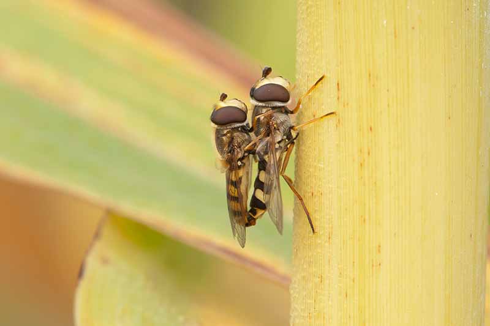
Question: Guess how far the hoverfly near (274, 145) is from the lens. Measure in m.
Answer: 0.061 metres.

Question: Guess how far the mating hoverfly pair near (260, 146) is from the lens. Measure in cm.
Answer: 6.2 centimetres.

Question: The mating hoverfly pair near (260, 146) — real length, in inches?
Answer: 0.4 inches.

